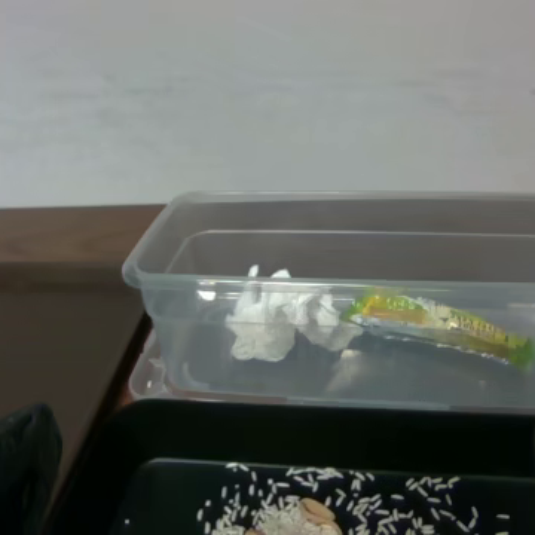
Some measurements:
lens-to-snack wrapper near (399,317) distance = 11 in.
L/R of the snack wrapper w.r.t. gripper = Right.
